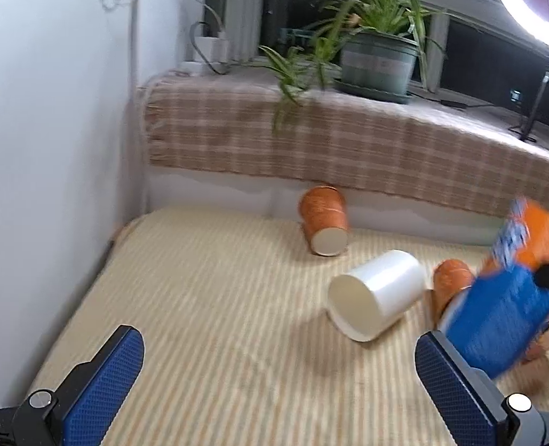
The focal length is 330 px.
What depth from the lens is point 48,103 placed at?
290 millimetres

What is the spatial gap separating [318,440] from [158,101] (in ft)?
1.61

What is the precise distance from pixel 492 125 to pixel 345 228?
16.23 inches

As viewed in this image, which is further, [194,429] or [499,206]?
[499,206]

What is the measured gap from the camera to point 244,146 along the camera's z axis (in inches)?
19.22

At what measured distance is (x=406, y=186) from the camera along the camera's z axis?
48.6cm

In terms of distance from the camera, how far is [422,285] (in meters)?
0.33

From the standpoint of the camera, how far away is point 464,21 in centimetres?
91.0

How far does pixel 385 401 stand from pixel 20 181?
426mm

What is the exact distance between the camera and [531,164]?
1.397 ft

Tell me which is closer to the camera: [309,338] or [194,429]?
[194,429]

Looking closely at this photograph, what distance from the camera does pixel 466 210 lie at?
1.605 ft

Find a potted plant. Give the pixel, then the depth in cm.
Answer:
(376, 61), 48.6 cm

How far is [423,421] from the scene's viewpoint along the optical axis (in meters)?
0.24

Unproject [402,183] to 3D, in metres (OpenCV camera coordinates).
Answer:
(0.199, -0.064, 0.485)

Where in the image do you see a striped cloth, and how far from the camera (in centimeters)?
(222, 408), 24.5 centimeters

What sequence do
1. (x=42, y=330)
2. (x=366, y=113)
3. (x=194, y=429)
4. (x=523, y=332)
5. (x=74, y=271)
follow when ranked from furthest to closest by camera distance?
1. (x=366, y=113)
2. (x=74, y=271)
3. (x=42, y=330)
4. (x=194, y=429)
5. (x=523, y=332)

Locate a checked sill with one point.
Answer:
[382, 152]

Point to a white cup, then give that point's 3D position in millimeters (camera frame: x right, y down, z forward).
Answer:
(376, 293), at (95, 65, 289)

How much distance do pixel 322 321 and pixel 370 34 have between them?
0.45 m

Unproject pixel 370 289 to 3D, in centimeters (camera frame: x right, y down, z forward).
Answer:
(8.8, 6.1, 28.9)
